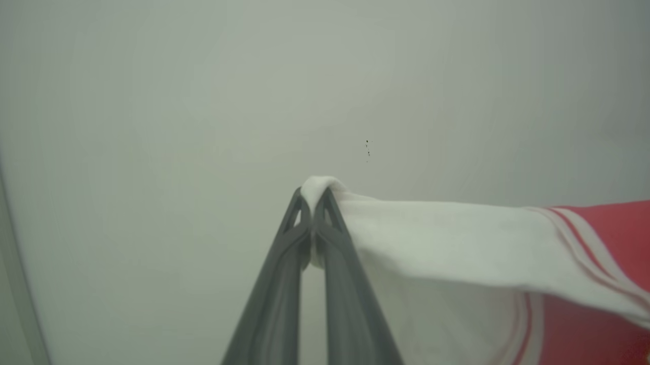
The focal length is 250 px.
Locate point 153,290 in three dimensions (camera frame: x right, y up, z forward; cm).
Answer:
(-36.3, -22.9, 51.9)

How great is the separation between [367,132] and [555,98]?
1.564 feet

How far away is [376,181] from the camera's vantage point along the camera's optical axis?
55.5 centimetres

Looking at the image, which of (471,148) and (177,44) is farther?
(471,148)

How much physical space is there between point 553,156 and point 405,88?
1.300 feet

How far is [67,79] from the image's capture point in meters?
0.411

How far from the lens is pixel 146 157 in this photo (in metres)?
0.515

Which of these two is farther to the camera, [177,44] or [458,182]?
[458,182]

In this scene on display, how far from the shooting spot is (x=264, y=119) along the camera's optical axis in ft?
1.763

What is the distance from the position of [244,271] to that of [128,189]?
300 mm

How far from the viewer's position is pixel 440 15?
567 mm

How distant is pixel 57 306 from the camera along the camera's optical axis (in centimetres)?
50.3

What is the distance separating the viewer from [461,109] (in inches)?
22.36

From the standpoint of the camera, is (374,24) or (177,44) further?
(374,24)

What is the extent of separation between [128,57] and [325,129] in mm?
392

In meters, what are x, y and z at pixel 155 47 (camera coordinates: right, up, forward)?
(-0.312, 0.250, 0.440)

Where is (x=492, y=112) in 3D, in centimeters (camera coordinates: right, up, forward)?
(39.2, 16.5, 57.2)

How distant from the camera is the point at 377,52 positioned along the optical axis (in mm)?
557

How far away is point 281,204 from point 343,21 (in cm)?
43.2

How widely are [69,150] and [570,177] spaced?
1.126m

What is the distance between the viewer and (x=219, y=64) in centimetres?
52.1
